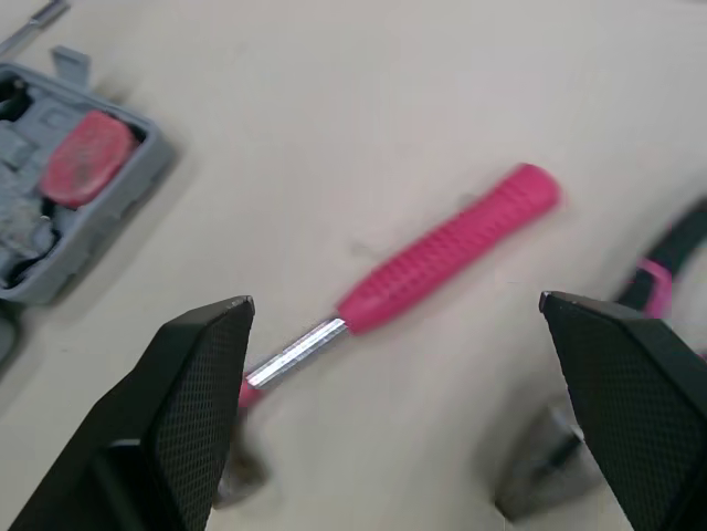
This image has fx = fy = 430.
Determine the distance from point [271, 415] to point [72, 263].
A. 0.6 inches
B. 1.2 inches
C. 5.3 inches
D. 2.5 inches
C
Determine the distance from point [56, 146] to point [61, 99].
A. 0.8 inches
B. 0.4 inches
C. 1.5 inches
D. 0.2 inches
C
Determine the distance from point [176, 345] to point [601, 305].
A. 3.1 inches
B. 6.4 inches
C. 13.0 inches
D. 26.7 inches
A
